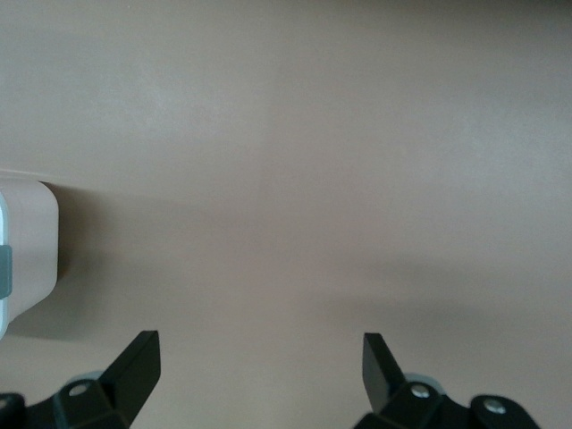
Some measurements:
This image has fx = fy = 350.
**Question:** delta depth the spot at pixel 93,159 vs the box @ 28,259 (inches)? Leave out the unit.
**Answer:** 2.9

**Question:** From the camera, how far is the spot at pixel 96,130 (inches)? Leave out the unit.
**Answer:** 20.6

**Question:** How much is the distance from the box @ 28,259 to the spot at pixel 93,159 (inches)? Leave out the unit.
**Answer:** 6.7

**Question:** How far from the camera would you say the spot at pixel 27,46 is (inches)? Leave out the unit.
**Answer:** 20.0

